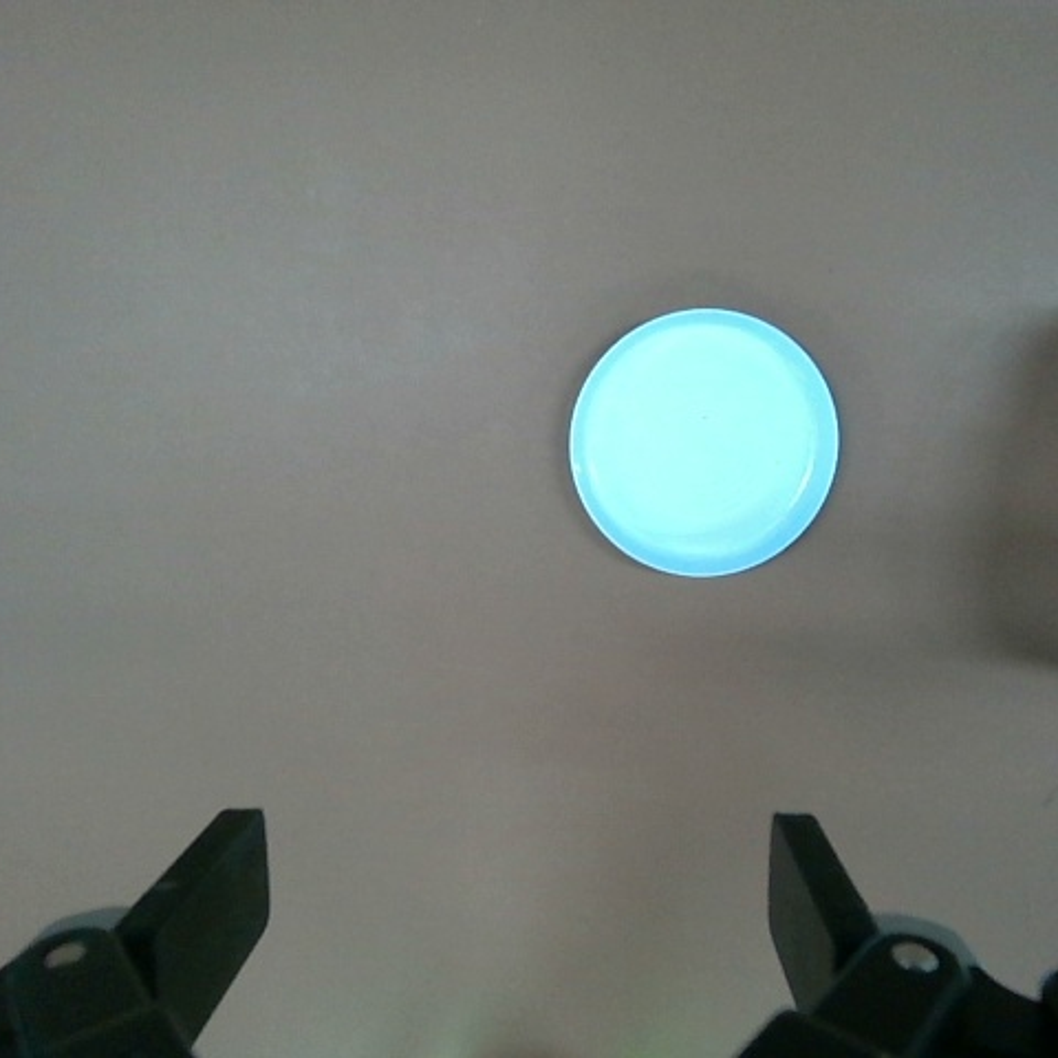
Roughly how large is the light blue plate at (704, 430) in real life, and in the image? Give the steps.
Actual size: about 18.6 cm
Edge pixels: (705, 309), (705, 576)
Size in the image = 576 - 309 = 267 px
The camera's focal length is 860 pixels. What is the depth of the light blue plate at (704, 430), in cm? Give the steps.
Depth = focal length * actual size / size in the image = 860 * 18.6 / 267 = 59.9 cm
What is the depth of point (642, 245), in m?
0.595
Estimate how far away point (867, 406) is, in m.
0.602
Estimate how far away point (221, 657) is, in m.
0.660
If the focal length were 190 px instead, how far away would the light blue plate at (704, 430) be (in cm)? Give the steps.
Depth = focal length * actual size / size in the image = 190 * 18.6 / 267 = 13.2 cm
